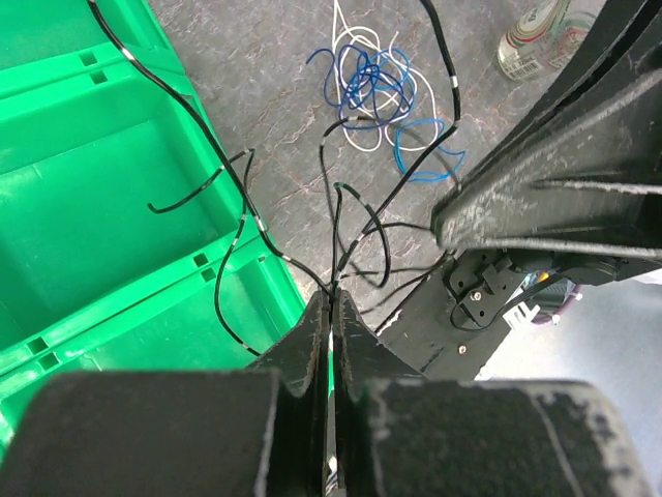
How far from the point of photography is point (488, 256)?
0.411 metres

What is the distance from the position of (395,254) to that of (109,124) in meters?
0.250

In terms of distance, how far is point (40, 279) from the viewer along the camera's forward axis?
0.867 feet

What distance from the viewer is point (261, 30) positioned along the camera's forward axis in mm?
334

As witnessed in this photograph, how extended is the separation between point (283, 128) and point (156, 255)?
0.471 feet

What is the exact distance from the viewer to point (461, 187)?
14.6 centimetres

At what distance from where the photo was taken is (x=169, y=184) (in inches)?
11.80

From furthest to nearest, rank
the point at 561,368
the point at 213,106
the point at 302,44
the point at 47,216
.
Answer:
the point at 561,368 → the point at 302,44 → the point at 213,106 → the point at 47,216

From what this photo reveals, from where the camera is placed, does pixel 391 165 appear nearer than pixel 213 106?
No

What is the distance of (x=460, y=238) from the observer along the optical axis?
0.472ft

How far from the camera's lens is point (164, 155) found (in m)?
0.299

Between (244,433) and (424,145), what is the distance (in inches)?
15.53

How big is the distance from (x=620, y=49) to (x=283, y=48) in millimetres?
274

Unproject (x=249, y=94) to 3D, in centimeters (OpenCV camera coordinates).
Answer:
(-7.1, -12.6, 32.8)

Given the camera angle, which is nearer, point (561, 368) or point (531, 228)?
point (531, 228)

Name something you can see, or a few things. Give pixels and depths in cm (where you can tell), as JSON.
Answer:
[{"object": "black cable", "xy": [174, 94]}, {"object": "green bin", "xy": [103, 186], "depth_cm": 28.2}]

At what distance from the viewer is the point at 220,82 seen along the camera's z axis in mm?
320

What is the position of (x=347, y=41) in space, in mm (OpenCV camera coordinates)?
(9, -188, 366)
